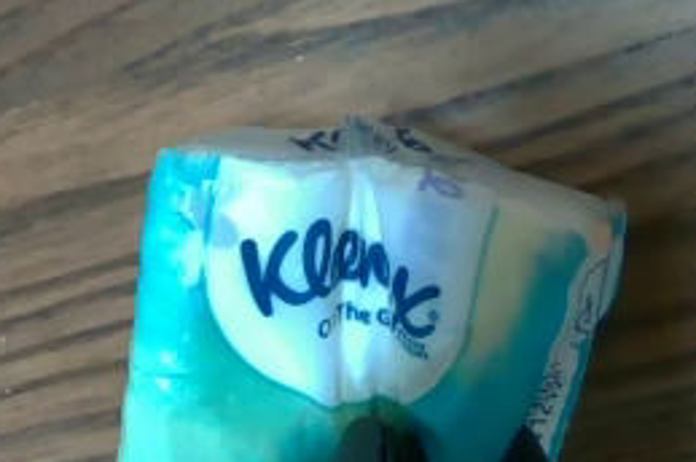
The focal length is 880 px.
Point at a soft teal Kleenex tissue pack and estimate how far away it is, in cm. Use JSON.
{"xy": [377, 280], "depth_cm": 8.2}
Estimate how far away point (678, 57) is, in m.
0.102
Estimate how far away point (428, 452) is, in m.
0.082
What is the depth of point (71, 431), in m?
0.120
